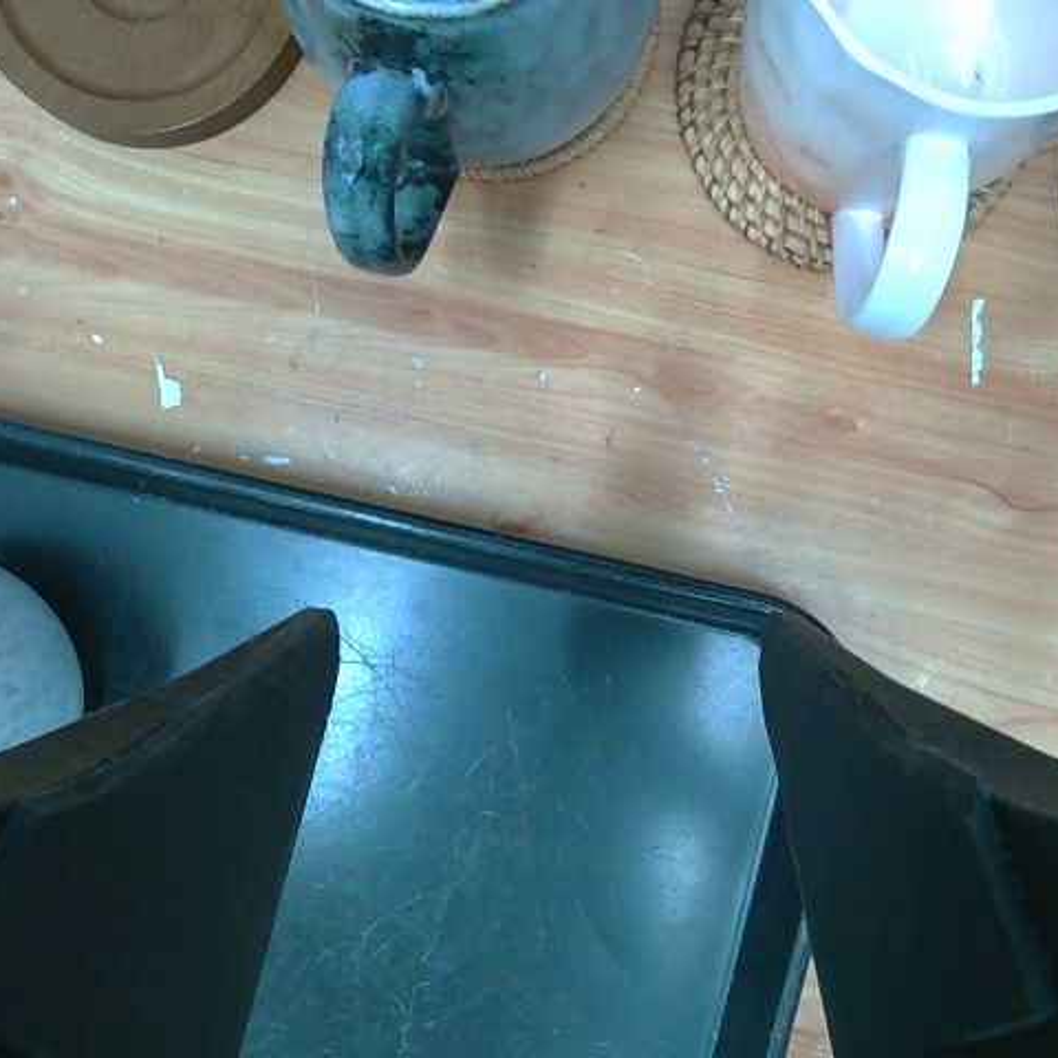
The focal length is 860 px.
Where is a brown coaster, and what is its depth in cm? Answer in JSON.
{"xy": [131, 71], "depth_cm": 25.8}
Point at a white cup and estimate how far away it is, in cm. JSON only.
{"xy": [889, 109], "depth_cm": 17.4}
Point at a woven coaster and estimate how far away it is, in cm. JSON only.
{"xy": [787, 225], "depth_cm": 25.6}
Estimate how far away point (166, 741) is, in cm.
8.9
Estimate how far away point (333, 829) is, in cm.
27.6
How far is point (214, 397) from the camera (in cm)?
27.2
